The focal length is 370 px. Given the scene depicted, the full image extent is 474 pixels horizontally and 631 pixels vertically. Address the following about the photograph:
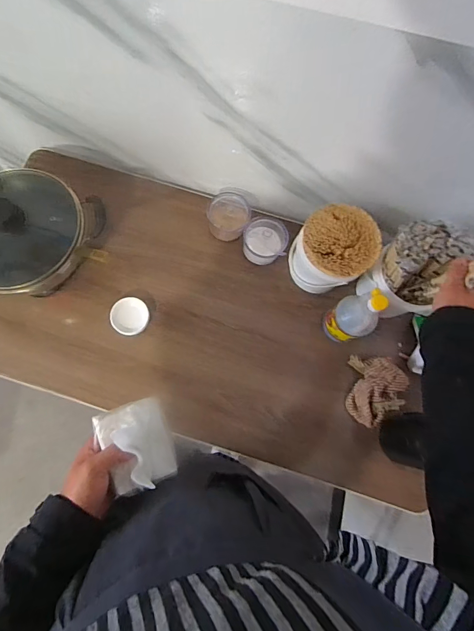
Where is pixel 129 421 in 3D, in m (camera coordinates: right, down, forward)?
(-0.137, 0.131, 0.471)

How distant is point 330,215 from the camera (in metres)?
0.791

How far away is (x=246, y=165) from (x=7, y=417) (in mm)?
1320

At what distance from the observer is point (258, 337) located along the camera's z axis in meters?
0.913

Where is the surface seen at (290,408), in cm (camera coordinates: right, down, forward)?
(11.9, 20.9, 87.7)

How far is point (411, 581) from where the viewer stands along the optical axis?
0.840 feet

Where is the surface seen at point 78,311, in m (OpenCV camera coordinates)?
(-0.378, -0.011, 0.865)

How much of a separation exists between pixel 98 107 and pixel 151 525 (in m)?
0.902

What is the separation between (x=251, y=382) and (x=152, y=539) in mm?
521

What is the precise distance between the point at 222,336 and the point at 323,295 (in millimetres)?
266

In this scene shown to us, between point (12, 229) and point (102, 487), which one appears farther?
point (12, 229)

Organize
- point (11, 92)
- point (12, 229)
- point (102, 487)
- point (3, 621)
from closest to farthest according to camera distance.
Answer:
1. point (3, 621)
2. point (102, 487)
3. point (12, 229)
4. point (11, 92)

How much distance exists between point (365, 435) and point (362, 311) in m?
0.419

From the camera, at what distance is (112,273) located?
0.910m

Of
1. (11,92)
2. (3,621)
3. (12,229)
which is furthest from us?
(11,92)

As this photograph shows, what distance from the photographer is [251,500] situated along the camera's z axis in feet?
1.490

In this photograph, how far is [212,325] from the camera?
3.016ft

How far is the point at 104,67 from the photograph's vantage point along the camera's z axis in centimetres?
80.4

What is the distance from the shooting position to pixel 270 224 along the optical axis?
2.955 ft

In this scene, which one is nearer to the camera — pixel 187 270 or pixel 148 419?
pixel 148 419

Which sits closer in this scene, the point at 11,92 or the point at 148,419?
the point at 148,419

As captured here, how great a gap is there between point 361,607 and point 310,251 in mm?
618

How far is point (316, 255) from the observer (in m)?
0.777
